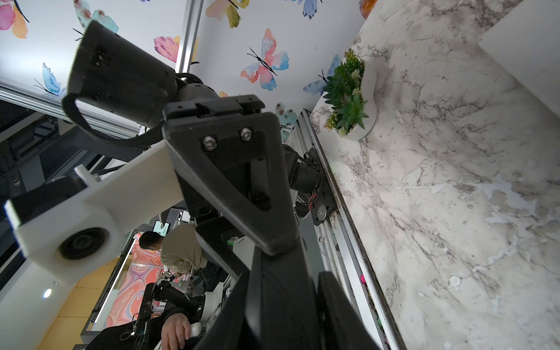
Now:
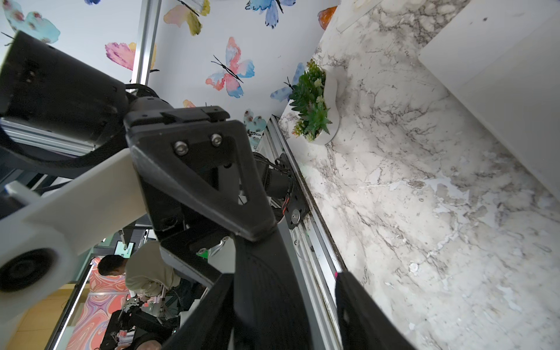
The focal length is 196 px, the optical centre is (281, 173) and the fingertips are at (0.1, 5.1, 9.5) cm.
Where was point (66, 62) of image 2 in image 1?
[127, 48]
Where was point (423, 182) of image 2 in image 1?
[475, 186]
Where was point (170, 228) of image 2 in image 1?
[204, 215]
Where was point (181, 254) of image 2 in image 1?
[212, 241]
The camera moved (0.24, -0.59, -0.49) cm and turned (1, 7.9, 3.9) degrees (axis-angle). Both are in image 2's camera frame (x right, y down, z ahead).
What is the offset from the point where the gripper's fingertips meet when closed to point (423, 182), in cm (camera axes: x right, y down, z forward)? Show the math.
In image 1: (475, 186)
Lens distortion: small
Without the rotation = (475, 186) rotated by (-1, -7.9, -3.9) degrees = (428, 177)
Disparity in x = 428 - 423 = 5 px, too small to triangulate
Estimated depth ~ 23.9 cm
Right of the camera = (x - centre x) * depth / focal length = (423 - 281) * 23.9 / 196 = 17.3 cm
Down from the camera = (y - centre y) * depth / focal length = (182 - 173) * 23.9 / 196 = 1.1 cm
Offset = (right, down, depth) - fingertips = (17.3, 1.1, 23.9) - (0.1, 5.1, 9.5) = (17.2, -4.0, 14.4) cm
If I closed now, would that point be between the fingertips? no
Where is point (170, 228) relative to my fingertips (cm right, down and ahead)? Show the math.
In image 1: (204, 215)
Lens distortion: small
Without the rotation = (204, 215) rotated by (-1, -7.9, -3.9) degrees = (174, 228)
Disparity in x = 174 - 170 = 4 px, too small to triangulate
Estimated depth ~ 14.0 cm
Right of the camera ~ -8.0 cm
Down from the camera ~ 3.7 cm
Offset = (right, down, depth) - fingertips = (-8.0, 3.7, 14.0) - (0.1, 5.1, 9.5) = (-8.1, -1.4, 4.5) cm
If I closed now, would that point be between the fingertips? no
